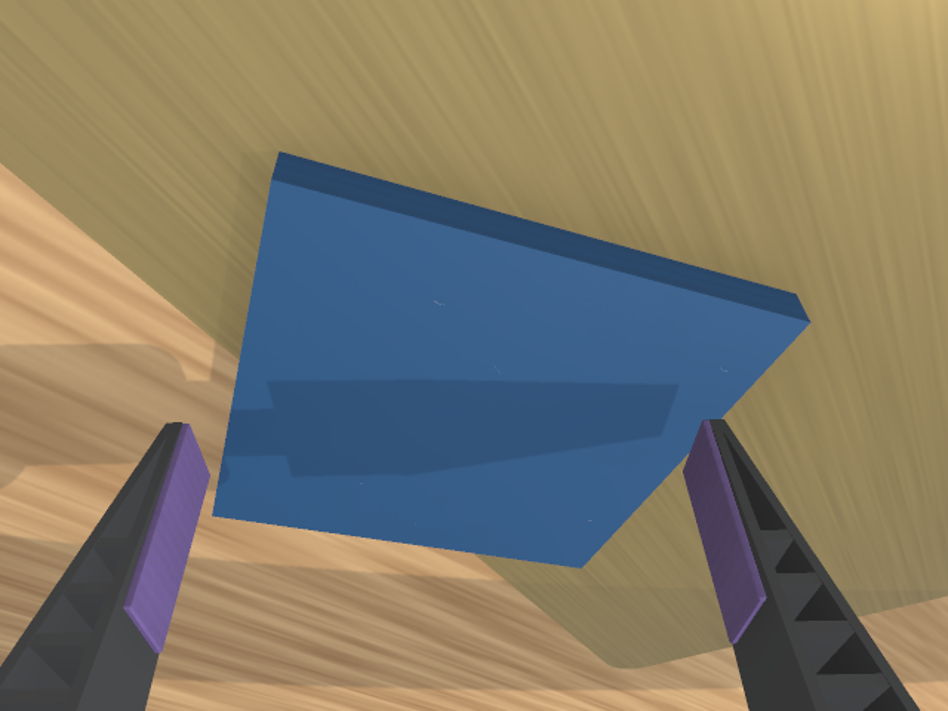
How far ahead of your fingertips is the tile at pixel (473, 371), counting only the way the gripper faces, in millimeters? I'd say 8 mm.
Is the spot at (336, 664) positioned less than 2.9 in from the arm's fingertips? Nope.
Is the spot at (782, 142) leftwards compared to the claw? Nope.
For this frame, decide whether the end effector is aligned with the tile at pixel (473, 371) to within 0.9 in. Yep.
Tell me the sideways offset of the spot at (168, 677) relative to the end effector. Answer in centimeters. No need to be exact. 10 cm left, roughly.
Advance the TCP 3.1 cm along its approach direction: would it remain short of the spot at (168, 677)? Nope.
